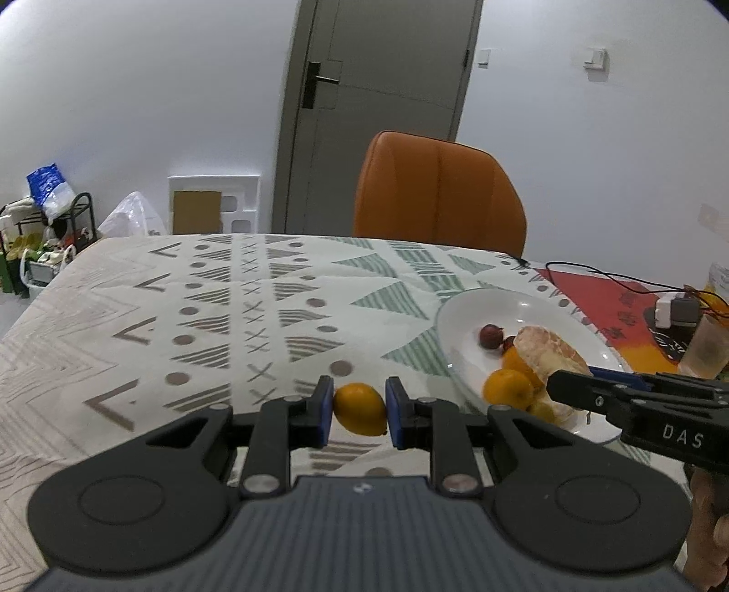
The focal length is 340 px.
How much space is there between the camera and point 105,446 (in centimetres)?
16.1

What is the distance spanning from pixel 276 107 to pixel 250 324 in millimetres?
1441

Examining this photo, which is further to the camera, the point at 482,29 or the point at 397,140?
the point at 482,29

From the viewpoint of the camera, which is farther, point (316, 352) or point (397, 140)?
point (397, 140)

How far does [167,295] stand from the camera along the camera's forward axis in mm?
307

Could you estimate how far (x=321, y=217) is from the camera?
170.1cm

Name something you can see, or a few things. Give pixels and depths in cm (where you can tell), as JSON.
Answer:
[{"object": "orange chair", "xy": [437, 196], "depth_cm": 78.4}, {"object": "white plate", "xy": [460, 318], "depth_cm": 31.6}, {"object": "white adapter", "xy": [669, 309]}, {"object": "frosted cup", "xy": [706, 345]}, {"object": "black cable", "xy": [607, 274]}, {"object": "small yellow-orange citrus fruit", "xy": [361, 409], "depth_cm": 12.6}]

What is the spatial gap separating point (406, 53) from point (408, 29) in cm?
14.3

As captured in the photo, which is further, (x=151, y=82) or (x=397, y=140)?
(x=151, y=82)

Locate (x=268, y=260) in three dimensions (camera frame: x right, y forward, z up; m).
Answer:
(-0.114, 0.403, 0.053)

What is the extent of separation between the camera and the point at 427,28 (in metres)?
1.250

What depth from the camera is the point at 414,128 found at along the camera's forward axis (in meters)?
1.544

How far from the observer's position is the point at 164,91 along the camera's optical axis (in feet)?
3.766

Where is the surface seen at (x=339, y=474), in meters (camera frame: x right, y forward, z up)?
(-0.014, 0.192, -0.106)

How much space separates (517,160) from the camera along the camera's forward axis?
120.1 cm

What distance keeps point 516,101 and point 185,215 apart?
5.247 feet

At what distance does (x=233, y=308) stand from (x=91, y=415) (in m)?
0.171

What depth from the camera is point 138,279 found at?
324 millimetres
